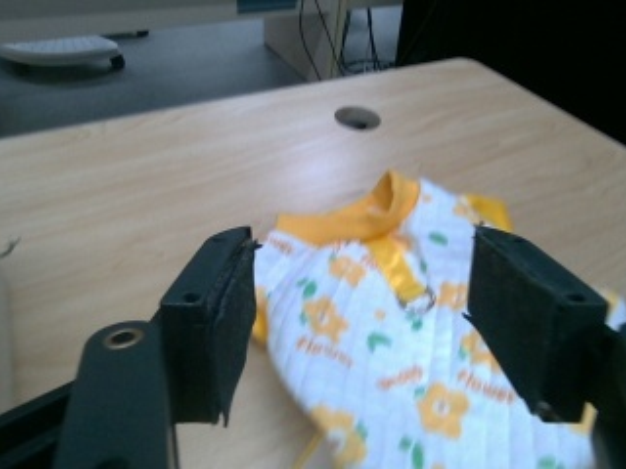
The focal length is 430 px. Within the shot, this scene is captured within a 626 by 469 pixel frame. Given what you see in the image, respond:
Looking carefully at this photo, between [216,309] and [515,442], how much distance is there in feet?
0.63

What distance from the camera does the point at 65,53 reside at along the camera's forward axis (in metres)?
1.47

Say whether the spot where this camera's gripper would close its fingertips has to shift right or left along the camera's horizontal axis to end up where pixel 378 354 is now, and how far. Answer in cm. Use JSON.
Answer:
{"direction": "right", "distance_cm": 2.3}

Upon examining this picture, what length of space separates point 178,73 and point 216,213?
146.6 centimetres

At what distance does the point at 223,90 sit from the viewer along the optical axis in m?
1.53

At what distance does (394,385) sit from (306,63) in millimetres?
1631

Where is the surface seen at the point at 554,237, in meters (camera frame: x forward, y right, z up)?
(0.329, 0.190, -0.002)

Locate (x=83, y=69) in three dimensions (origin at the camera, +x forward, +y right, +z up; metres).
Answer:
(1.557, -0.841, 0.605)

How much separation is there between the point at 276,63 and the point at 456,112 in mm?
1406

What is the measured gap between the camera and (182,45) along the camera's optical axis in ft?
5.75

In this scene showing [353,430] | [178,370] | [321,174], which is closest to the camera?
[178,370]

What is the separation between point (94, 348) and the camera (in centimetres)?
6.3

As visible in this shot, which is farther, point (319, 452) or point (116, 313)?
point (116, 313)

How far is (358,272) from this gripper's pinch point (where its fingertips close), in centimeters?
14.9

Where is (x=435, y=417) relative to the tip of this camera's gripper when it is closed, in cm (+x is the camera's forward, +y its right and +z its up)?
(9.3, 4.9, -8.2)

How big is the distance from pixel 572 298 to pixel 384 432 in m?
0.15

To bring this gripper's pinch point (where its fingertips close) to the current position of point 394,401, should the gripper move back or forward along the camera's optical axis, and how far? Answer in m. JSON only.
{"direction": "forward", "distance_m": 0.094}

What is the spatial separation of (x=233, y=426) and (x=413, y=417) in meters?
0.09

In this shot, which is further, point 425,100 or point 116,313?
point 425,100

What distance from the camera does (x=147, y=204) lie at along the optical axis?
32.1 centimetres

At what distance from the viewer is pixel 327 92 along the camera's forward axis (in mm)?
466

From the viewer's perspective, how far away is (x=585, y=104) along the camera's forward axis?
1.03 m

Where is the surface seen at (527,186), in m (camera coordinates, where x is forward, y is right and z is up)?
(0.373, 0.190, 0.043)

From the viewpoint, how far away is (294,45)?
5.558 feet

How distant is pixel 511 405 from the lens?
210 millimetres

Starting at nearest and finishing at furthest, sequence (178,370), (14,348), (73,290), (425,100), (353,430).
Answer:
1. (178,370)
2. (353,430)
3. (14,348)
4. (73,290)
5. (425,100)

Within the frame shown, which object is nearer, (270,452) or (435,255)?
(270,452)
